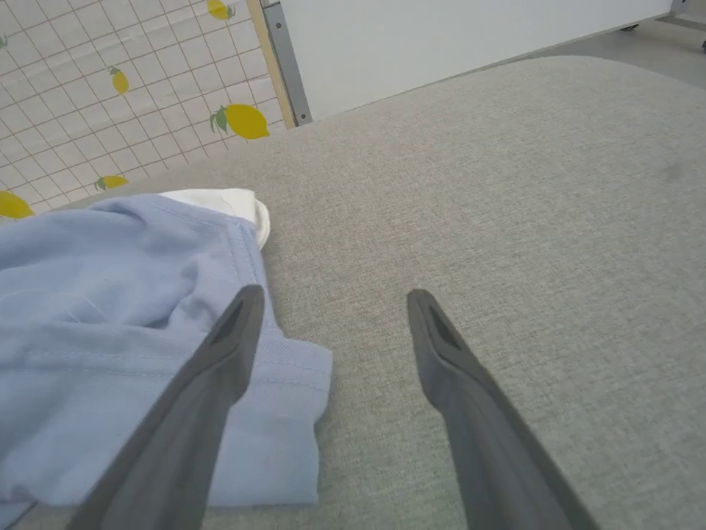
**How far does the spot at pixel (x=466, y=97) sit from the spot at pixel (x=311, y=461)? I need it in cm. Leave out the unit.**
30

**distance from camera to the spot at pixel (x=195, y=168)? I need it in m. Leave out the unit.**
0.30

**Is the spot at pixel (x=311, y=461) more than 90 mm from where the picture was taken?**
Yes

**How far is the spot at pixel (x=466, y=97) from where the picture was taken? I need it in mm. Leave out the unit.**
308

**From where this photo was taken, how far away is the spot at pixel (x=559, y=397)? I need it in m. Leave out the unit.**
0.13

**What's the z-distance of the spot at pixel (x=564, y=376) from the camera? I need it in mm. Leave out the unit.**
135

